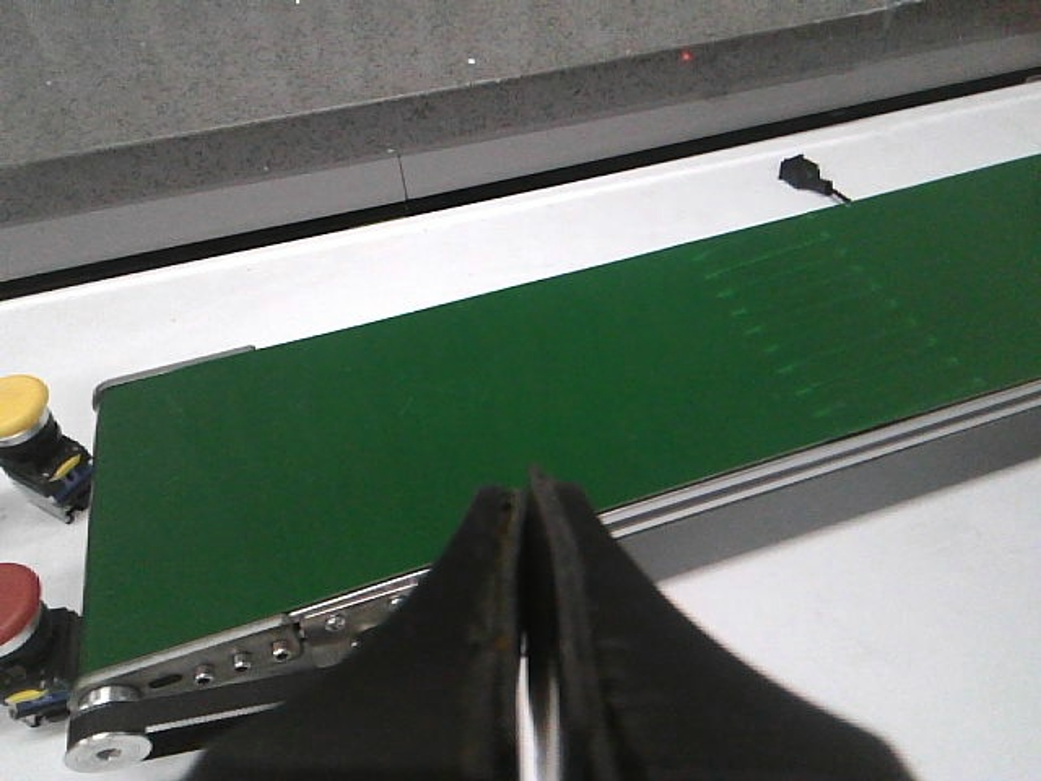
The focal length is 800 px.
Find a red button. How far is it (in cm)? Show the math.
Location: (20, 584)
Edge pixels: (20, 565), (20, 633)
Span in pixels = 633 − 565 = 68 px
Real span ≈ 2.8 cm
Distance = focal length × real span / span in pixels = 800 × 2.8 / 68 = 32.9 cm
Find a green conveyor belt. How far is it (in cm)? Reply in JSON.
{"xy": [280, 479], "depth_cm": 34.7}
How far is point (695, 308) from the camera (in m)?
0.407
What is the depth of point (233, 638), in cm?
29.5
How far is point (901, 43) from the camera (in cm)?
61.1
